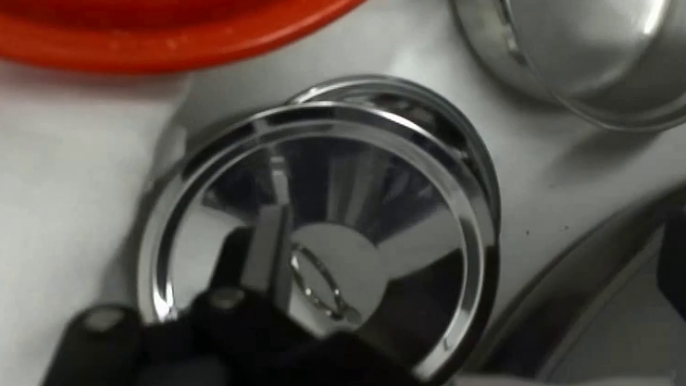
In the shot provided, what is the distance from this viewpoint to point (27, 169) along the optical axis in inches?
5.45

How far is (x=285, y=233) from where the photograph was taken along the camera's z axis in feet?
0.471

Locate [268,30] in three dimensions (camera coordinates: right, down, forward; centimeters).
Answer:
(-1.5, -3.2, 13.2)

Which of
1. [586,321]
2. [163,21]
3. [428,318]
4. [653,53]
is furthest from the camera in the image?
[653,53]

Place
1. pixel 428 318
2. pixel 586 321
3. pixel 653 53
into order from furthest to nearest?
pixel 653 53 → pixel 428 318 → pixel 586 321

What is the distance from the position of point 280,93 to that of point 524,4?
0.081 m

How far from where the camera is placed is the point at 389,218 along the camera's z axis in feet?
0.624

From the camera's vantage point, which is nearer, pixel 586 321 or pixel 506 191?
pixel 586 321

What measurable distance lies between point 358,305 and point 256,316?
0.086 m

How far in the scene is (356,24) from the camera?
0.193m

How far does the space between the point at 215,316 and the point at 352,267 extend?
8.4cm

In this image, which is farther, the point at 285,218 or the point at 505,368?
the point at 505,368

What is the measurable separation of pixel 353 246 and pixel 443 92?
55mm

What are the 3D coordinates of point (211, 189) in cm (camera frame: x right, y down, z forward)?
(-3.5, -0.1, 17.9)

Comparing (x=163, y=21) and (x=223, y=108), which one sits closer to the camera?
(x=163, y=21)

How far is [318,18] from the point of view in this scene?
0.446 feet

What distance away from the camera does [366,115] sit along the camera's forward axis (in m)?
0.177

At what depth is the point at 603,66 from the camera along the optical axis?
0.719 ft

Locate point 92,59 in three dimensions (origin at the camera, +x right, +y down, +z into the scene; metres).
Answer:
(-0.045, -0.024, 0.120)

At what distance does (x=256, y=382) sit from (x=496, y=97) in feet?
0.457

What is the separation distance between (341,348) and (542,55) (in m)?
0.145

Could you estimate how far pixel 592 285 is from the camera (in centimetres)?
17.8

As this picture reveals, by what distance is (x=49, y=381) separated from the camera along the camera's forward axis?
0.098m
